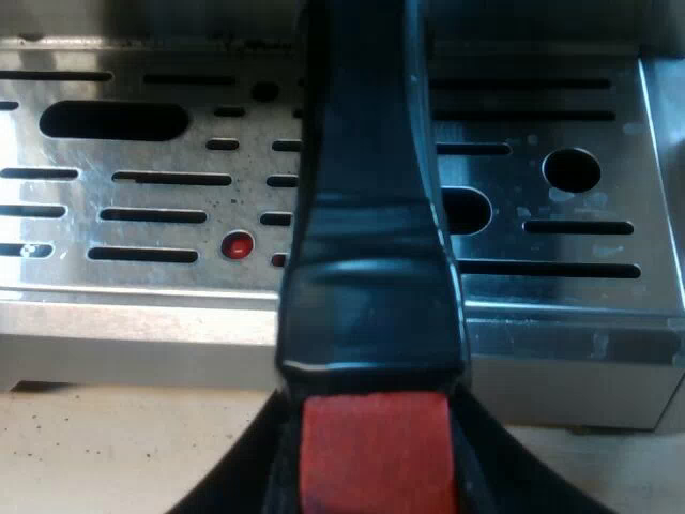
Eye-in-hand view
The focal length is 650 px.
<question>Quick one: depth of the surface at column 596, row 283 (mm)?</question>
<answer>210 millimetres</answer>
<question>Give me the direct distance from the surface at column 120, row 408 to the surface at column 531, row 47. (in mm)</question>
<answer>218 millimetres</answer>
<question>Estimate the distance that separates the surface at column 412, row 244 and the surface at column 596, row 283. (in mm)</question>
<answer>132 millimetres</answer>
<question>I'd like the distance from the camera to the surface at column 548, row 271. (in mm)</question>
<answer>216 millimetres</answer>
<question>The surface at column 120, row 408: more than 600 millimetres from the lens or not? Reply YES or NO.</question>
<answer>NO</answer>
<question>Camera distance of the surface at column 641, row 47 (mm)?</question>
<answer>259 millimetres</answer>
